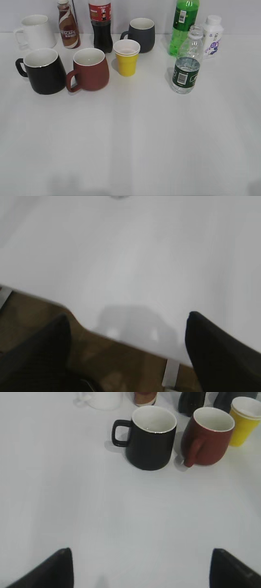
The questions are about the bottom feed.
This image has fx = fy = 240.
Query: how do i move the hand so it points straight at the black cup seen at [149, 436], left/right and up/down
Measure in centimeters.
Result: Right 1.9 centimeters, up 3.0 centimeters.
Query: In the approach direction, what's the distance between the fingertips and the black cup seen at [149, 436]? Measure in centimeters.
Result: Approx. 30.6 centimeters.
